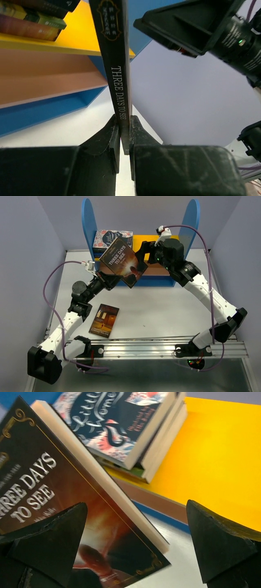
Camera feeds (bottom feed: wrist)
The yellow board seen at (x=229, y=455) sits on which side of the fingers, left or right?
Right, judging by the image.
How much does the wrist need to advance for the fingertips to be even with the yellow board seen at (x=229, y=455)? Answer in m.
Looks like 0.112 m.
